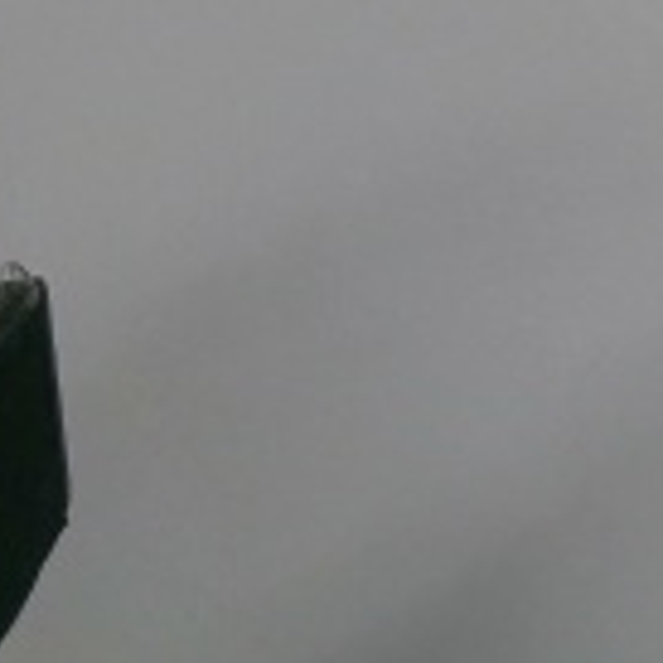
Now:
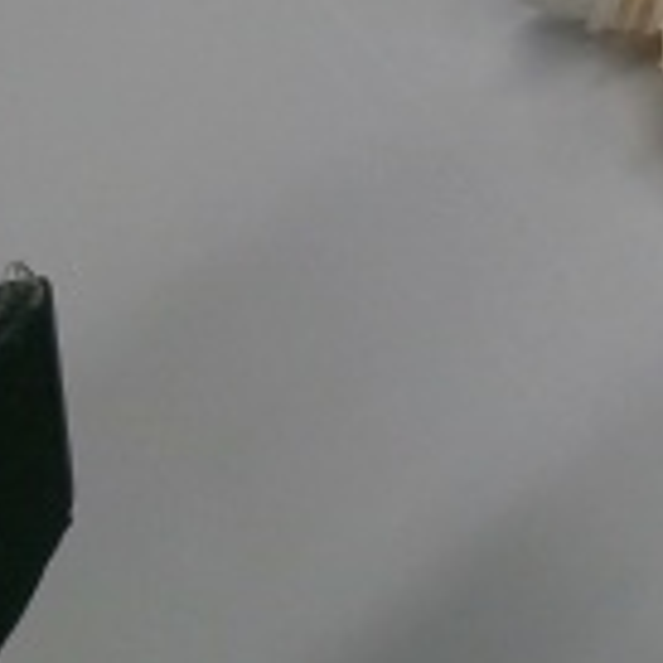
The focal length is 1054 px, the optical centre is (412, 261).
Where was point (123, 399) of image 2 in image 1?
[410, 289]
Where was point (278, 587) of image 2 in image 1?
[573, 470]
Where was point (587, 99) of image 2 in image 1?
out of view
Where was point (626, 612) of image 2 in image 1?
out of view
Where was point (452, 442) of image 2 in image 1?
out of view
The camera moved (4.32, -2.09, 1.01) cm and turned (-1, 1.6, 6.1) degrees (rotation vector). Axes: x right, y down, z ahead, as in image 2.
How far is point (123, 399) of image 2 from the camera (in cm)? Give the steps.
In image 1: (410, 289)
Lens distortion: small
Corrected for the turn = (410, 289) rotated by (1, -1.6, -6.1) degrees = (383, 272)
Disparity in x = 383 - 123 = 260 px
Pixels from centre = 383 - 412 = -29 px
Depth = (focal length × move right - pixels from centre × move ahead) / disparity = (1054 × 4.32 - (-29) × 1.01) / 260 = (4553.28 - (-29.29)) / 260 = 4582.57 / 260 = 17.6 cm
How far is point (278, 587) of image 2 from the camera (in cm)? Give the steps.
In image 1: (573, 470)
Lens distortion: small
Corrected for the turn = (573, 470) rotated by (1, -1.6, -6.1) degrees = (563, 434)
Disparity in x = 563 - 278 = 285 px
Pixels from centre = 563 - 412 = 151 px
Depth = (focal length × move right - pixels from centre × move ahead) / disparity = (1054 × 4.32 - 151 × 1.01) / 285 = (4553.28 - 152.51) / 285 = 4400.77 / 285 = 15.4 cm
